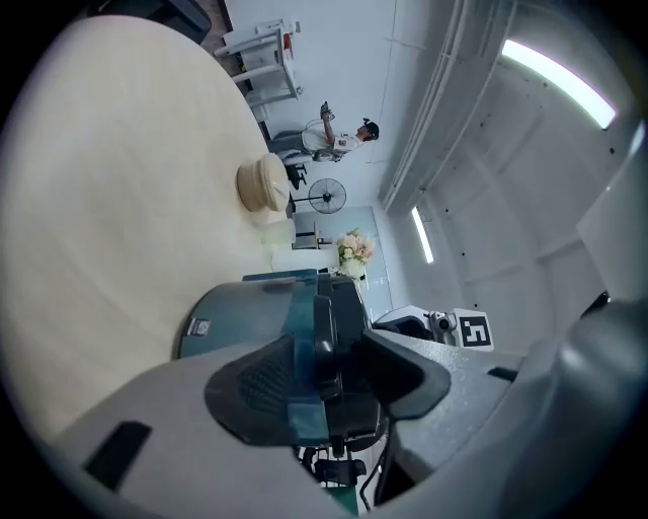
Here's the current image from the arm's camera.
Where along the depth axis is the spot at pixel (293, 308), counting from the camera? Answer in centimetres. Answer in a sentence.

The depth of the spot at pixel (293, 308) is 14.8 centimetres.

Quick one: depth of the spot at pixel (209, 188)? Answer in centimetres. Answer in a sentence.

The spot at pixel (209, 188) appears at a camera distance of 22.5 centimetres.

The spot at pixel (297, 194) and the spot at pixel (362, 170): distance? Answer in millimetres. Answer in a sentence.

Going straight from the spot at pixel (297, 194) to the spot at pixel (362, 170) covers 1835 millimetres.

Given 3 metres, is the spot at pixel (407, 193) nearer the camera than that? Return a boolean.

False

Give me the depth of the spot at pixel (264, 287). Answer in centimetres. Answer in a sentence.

The distance between the lens and the spot at pixel (264, 287) is 18.2 centimetres.

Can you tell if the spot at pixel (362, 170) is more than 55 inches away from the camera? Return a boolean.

True

